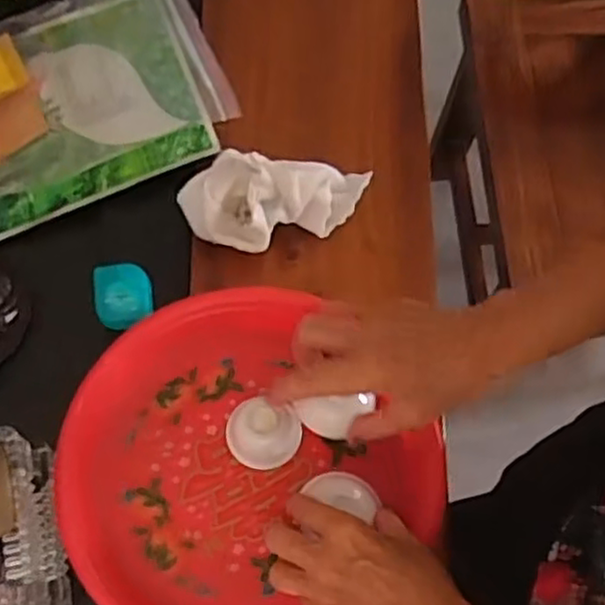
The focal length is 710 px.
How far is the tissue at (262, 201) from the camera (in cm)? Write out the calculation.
Edges: (178, 192), (349, 218)
True span ≈ 12.9 cm
Span in pixels = √((349 − 178)² + (218 − 192)²) = 173 px
Distance = focal length × true span ÷ span in pixels = 710 × 12.9 ÷ 173 = 52.9 cm
